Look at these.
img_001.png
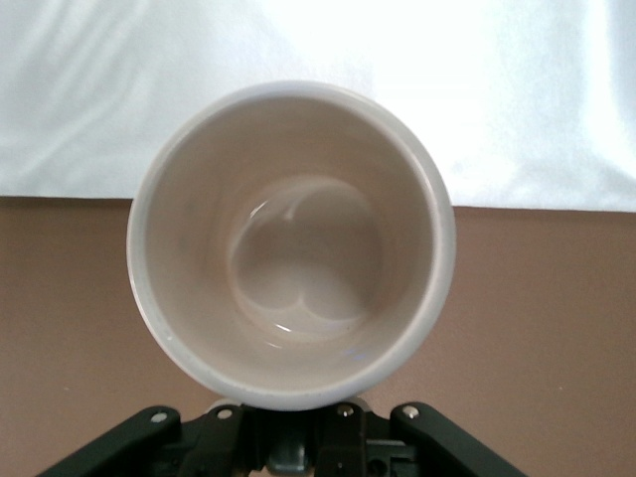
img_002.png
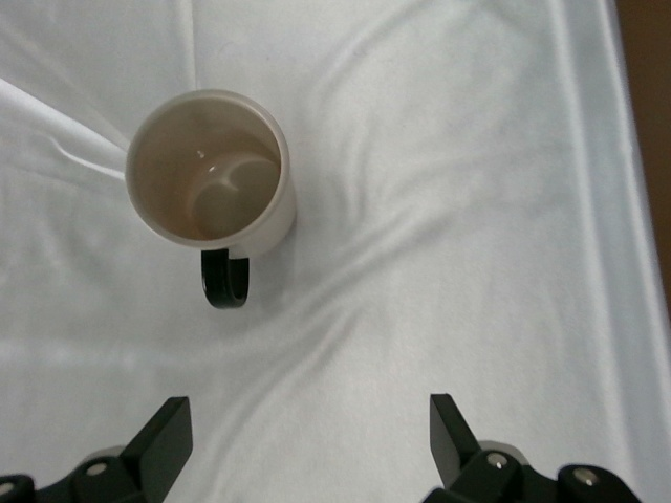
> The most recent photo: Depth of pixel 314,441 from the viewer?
About 28 centimetres from the camera.
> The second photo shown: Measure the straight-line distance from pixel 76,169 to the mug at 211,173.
roughly 11 centimetres
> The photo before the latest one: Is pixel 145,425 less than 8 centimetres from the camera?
No
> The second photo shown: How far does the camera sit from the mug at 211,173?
About 31 centimetres.
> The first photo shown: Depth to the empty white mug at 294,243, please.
I'd say 19 centimetres.
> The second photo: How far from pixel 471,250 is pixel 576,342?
Approximately 10 centimetres.
